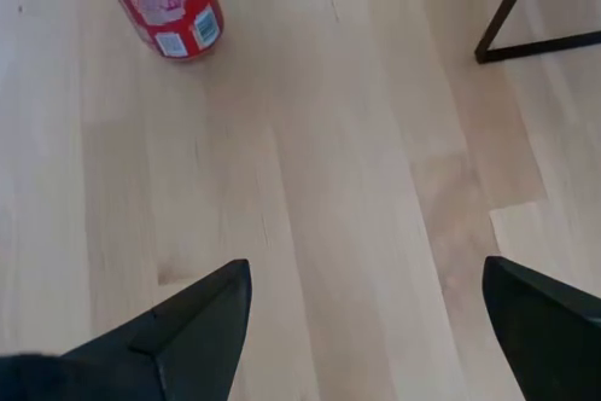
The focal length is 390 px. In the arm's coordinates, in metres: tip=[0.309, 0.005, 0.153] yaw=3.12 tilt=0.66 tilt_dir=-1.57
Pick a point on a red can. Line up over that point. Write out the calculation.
Red can: pixel (179, 24)
Spot straight below the gripper: (350, 316)
Error right in the picture ≈ -0.118 m
Error up in the picture ≈ 0.192 m
Picture right, in the arm's axes = (cos(yaw), sin(yaw)) = (cos(3.12), sin(3.12)) = (-1.000, 0.022)
Picture up, in the arm's axes = (-sin(yaw), cos(yaw)) = (-0.022, -1.000)
Move = error right × picture right + error up × picture up = -0.118 × (-1.000, 0.022) + 0.192 × (-0.022, -1.000) = (0.114, -0.195) m
Goal = tip + move = (0.309, 0.005) + (0.114, -0.195) = (0.423, -0.190) m
Distance to move = √(0.114² + (-0.195)²) = 0.226 m
Lined up already (within 0.02 m)? 0.226 ≥ 0.02, so no
